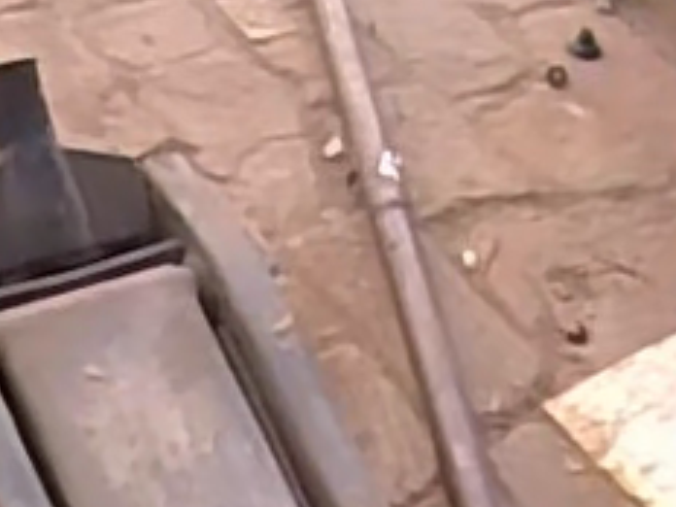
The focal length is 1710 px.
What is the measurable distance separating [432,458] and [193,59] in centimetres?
45.4

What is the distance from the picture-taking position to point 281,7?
1.499m

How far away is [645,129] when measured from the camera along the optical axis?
56.31 inches

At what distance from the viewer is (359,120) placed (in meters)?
1.380

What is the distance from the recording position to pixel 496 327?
4.091 feet

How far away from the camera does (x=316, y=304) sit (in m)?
1.250

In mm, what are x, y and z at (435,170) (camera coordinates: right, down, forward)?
(78, -66, 1366)

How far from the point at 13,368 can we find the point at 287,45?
1.778 feet

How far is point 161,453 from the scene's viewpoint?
1.001 meters

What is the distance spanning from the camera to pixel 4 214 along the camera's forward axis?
42.14 inches

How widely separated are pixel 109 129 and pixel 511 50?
37.4 cm

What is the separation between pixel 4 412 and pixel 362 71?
0.559 m

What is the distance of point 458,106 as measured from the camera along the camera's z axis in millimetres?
1430

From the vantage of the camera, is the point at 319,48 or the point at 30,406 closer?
the point at 30,406

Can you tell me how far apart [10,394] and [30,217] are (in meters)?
0.134

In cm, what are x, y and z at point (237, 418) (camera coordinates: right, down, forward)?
(-6.0, 9.8, 102.7)

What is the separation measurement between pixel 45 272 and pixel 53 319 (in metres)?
0.065

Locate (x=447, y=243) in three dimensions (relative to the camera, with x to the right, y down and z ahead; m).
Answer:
(0.084, -0.008, 1.308)

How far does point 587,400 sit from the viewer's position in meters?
1.198

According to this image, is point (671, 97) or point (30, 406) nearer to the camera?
point (30, 406)
